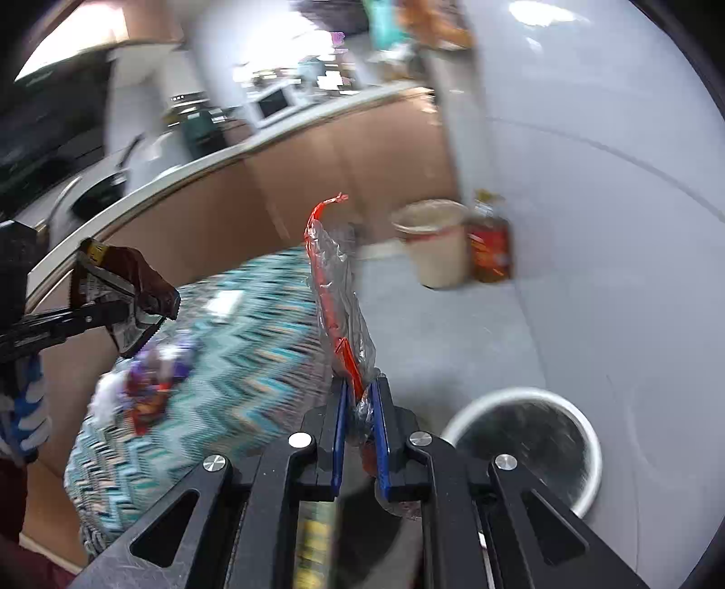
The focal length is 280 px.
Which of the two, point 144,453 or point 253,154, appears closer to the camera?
point 144,453

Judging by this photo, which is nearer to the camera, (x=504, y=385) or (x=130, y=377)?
(x=130, y=377)

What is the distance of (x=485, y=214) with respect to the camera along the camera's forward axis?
86.8cm

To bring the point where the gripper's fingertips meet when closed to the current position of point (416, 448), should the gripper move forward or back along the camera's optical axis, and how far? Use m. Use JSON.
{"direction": "back", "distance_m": 0.057}

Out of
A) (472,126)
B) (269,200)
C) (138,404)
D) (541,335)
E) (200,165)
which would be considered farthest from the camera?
(269,200)

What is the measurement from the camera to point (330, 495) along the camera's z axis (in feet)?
0.211

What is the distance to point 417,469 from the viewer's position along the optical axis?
2.70 inches

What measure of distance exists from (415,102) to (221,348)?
1.107 metres

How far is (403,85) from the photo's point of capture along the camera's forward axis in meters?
0.807

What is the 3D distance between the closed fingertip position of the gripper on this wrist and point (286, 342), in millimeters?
211

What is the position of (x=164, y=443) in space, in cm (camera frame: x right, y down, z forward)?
(-23.7, 15.6, 25.3)

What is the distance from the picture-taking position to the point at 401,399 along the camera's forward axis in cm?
76.2

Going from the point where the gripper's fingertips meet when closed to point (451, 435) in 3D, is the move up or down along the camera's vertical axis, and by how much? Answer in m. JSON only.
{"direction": "down", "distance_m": 0.142}

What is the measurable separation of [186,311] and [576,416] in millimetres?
752

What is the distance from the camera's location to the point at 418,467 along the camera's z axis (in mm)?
69

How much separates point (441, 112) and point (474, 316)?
785 millimetres

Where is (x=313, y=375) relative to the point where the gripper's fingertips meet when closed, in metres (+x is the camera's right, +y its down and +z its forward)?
(-0.045, 0.022, 0.138)

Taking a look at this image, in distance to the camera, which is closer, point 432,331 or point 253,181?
point 432,331

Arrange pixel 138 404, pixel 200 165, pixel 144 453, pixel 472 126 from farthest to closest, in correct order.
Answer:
pixel 200 165, pixel 472 126, pixel 138 404, pixel 144 453

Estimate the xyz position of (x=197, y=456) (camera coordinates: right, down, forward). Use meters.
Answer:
(-0.167, 0.147, 0.228)

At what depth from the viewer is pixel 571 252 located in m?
0.394

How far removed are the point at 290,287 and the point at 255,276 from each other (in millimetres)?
125

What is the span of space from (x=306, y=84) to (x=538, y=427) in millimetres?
1645

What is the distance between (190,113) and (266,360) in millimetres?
1875

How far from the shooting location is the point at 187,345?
0.355 m

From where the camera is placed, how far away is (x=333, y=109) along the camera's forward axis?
0.931m

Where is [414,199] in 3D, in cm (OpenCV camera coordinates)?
(25.2, -51.9, 115.2)
